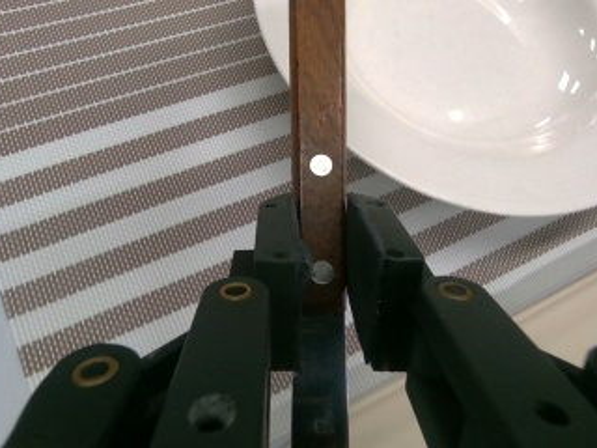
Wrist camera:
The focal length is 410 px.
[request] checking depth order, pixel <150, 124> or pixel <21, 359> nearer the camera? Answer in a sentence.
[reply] Weighing pixel <150, 124> against pixel <21, 359> for camera distance, the nearer is pixel <21, 359>.
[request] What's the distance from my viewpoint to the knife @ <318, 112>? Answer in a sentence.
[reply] The knife @ <318, 112> lies at roughly 9.4 centimeters from the camera.
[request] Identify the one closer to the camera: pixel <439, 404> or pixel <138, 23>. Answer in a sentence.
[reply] In the comparison between pixel <439, 404> and pixel <138, 23>, the closer to the camera is pixel <439, 404>.
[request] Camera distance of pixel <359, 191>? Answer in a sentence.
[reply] Pixel <359, 191> is at a depth of 19.3 centimeters.
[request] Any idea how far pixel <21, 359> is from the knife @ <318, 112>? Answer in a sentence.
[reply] Taking depth into account, pixel <21, 359> and the knife @ <318, 112> are 14.3 centimeters apart.
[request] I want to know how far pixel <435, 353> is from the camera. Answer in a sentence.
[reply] Pixel <435, 353> lies at roughly 6.7 centimeters from the camera.
